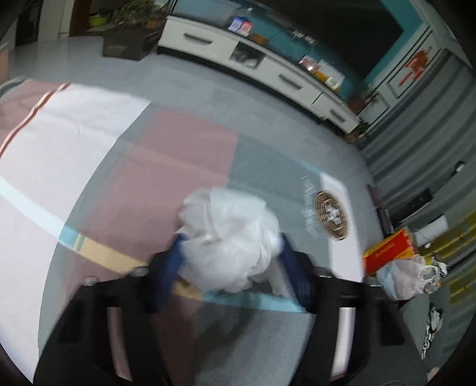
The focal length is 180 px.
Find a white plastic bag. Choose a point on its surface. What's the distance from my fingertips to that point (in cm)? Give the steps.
Where the fingertips would meet: pixel (230, 238), depth ~ 13.1 cm
White plastic bag: pixel (230, 228), depth ~ 9.6 cm
Ahead = object depth - fingertip depth = 9.6 - 13.1 = -3.5 cm
Right of the fingertips ~ 0.0 cm
Down from the fingertips ~ -1.5 cm
Straight-line distance = sqrt(ahead**2 + right**2 + down**2) = sqrt((-3.5)**2 + 0.0**2 + (-1.5)**2) = 3.8 cm
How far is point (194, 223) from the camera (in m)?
0.102
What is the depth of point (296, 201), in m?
0.216
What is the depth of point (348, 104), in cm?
153.0
